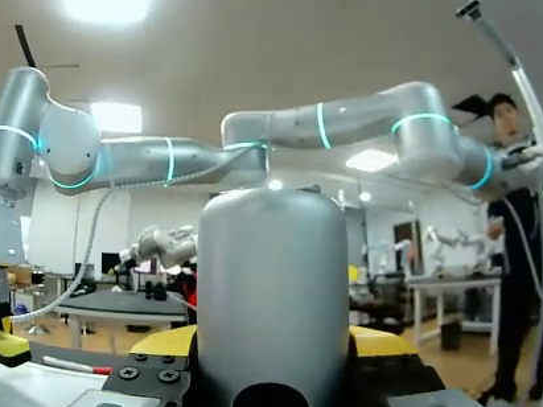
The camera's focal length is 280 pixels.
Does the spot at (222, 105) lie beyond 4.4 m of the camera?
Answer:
no
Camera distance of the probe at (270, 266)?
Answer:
~0.07 m
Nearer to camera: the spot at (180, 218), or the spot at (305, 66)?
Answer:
the spot at (305, 66)
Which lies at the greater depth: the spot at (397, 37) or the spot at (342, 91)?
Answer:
the spot at (342, 91)
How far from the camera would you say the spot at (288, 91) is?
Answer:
~2.62 m
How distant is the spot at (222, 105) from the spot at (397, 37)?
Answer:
~1.85 m
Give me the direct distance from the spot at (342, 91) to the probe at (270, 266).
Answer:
~2.85 m
